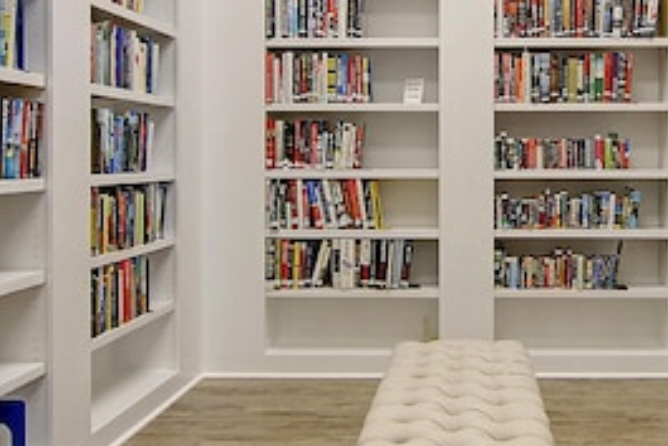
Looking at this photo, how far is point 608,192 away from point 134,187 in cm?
233

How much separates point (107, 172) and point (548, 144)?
2160mm

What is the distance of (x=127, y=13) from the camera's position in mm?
4145

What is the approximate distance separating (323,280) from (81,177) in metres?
1.68

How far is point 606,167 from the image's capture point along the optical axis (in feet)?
16.1

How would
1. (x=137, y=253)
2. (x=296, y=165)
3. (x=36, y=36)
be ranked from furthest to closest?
(x=296, y=165), (x=137, y=253), (x=36, y=36)

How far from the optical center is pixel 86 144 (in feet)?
12.2

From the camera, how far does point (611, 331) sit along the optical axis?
17.1 ft

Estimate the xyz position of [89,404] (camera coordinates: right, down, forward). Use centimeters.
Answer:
(-87, 66, 379)

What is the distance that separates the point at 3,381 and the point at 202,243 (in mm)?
2026

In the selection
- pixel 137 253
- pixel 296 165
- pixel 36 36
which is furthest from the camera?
pixel 296 165

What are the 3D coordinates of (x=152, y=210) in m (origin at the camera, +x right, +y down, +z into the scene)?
(-0.80, -0.06, 4.61)

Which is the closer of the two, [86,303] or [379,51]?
[86,303]

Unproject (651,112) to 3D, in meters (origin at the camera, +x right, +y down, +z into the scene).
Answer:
(1.66, -0.58, 5.06)

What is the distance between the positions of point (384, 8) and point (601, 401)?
2.29 metres

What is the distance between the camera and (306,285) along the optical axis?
16.6 feet

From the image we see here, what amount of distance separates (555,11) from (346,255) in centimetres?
161

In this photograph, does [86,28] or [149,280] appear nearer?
[86,28]

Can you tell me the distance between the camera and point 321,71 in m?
5.03

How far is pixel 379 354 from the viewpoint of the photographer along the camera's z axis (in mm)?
5055

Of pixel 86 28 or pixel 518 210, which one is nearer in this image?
pixel 86 28

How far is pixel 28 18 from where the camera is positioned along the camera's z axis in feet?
11.2

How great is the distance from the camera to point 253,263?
5.12 meters
